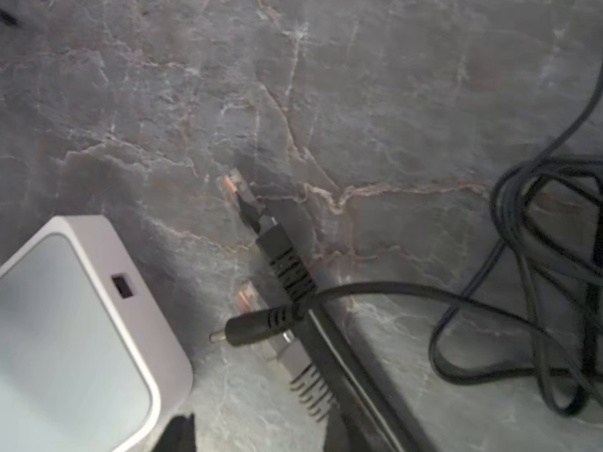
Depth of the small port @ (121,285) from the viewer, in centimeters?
15.3 cm
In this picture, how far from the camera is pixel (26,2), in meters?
0.170 m
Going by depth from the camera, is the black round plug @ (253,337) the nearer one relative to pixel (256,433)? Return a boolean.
true
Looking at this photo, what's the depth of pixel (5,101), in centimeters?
17.4 cm
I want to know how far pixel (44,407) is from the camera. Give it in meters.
0.147 m
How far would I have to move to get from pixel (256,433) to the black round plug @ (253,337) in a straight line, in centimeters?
4.2 cm
